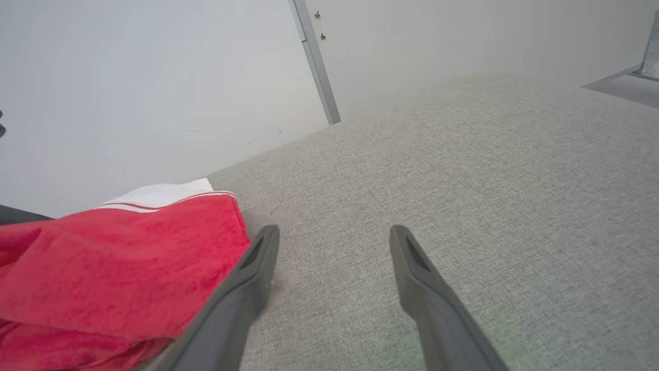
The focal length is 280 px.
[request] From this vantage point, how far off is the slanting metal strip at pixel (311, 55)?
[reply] About 58.0 centimeters.
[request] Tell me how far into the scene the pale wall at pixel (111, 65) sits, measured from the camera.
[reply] About 46.9 centimeters.
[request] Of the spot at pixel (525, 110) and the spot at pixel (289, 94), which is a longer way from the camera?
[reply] The spot at pixel (289, 94).
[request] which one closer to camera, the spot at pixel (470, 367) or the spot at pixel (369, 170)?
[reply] The spot at pixel (470, 367).
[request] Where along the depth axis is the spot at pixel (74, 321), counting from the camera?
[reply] About 11.2 centimeters.
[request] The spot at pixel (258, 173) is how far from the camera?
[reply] About 31.3 centimeters.
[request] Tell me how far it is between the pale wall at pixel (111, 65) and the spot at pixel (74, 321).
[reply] About 50.6 centimeters.
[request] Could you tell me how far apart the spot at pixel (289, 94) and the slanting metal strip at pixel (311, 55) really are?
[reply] About 9.9 centimeters.
